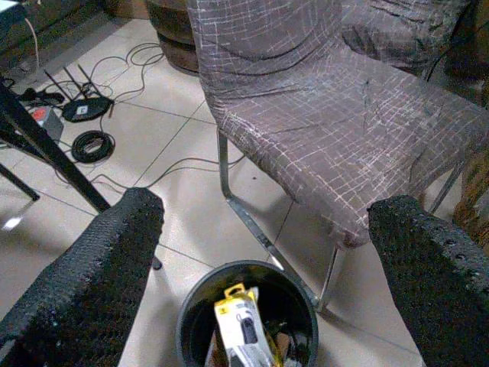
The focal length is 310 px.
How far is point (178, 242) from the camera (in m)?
0.92
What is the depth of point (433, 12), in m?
0.78
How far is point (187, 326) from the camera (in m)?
0.58
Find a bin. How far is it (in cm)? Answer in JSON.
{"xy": [190, 315], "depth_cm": 58.8}
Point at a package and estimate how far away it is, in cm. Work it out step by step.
Location: (239, 327)
Opposite edges: (220, 335), (262, 324)
Span in the image = √((262 - 220)² + (335 - 324)²) = 43 px
Actual span ≈ 8.6 cm
Depth = focal length × actual span / span in the image = 310 × 8.6 / 43 = 62.0 cm
